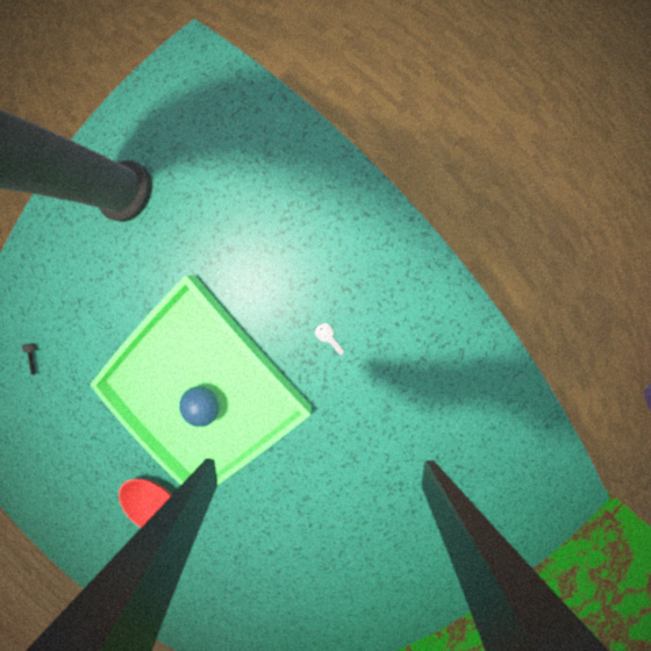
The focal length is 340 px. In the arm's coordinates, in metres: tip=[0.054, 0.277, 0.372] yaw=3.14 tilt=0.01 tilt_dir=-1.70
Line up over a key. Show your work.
Key: at (327, 336)
Where the gripper would land: (320, 347)
Gap right in the picture ≈ 0.009 m
Gap up in the picture ≈ 0.015 m
Picture right, in the arm's axes = (cos(yaw), sin(yaw)) = (cos(3.14), sin(3.14)) = (-1.000, 0.002)
Picture up, in the arm's axes = (-sin(yaw), cos(yaw)) = (-0.002, -1.000)
Move = gap right × picture right + gap up × picture up = 0.009 × (-1.000, 0.002) + 0.015 × (-0.002, -1.000) = (-0.009, -0.015) m
Target = tip + move = (0.054, 0.277) + (-0.009, -0.015) = (0.045, 0.262) m
Distance to move = √((-0.009)² + (-0.015)²) = 0.017 m
Lined up already (within 0.02 m)? 0.017 < 0.02, so yes
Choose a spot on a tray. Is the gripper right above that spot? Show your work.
Tray: at (198, 358)
Where the gripper would land: (320, 347)
Gap right in the picture ≈ -0.169 m
Gap up in the picture ≈ -0.018 m
Picture right, in the arm's axes = (cos(yaw), sin(yaw)) = (cos(3.14), sin(3.14)) = (-1.000, 0.002)
Picture up, in the arm's axes = (-sin(yaw), cos(yaw)) = (-0.002, -1.000)
Move = gap right × picture right + gap up × picture up = -0.169 × (-1.000, 0.002) + (-0.018) × (-0.002, -1.000) = (0.169, 0.018) m
Target = tip + move = (0.054, 0.277) + (0.169, 0.018) = (0.223, 0.295) m
Distance to move = √(0.169² + 0.018²) = 0.170 m
Lined up (within 0.02 m)? 0.170 ≥ 0.02, so no
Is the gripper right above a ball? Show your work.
Ball: at (199, 406)
Where the gripper would land: (320, 347)
Gap right in the picture ≈ -0.152 m
Gap up in the picture ≈ -0.067 m
Picture right, in the arm's axes = (cos(yaw), sin(yaw)) = (cos(3.14), sin(3.14)) = (-1.000, 0.002)
Picture up, in the arm's axes = (-sin(yaw), cos(yaw)) = (-0.002, -1.000)
Move = gap right × picture right + gap up × picture up = -0.152 × (-1.000, 0.002) + (-0.067) × (-0.002, -1.000) = (0.152, 0.067) m
Target = tip + move = (0.054, 0.277) + (0.152, 0.067) = (0.206, 0.344) m
Distance to move = √(0.152² + 0.067²) = 0.166 m
Lined up (within 0.02 m)? 0.166 ≥ 0.02, so no
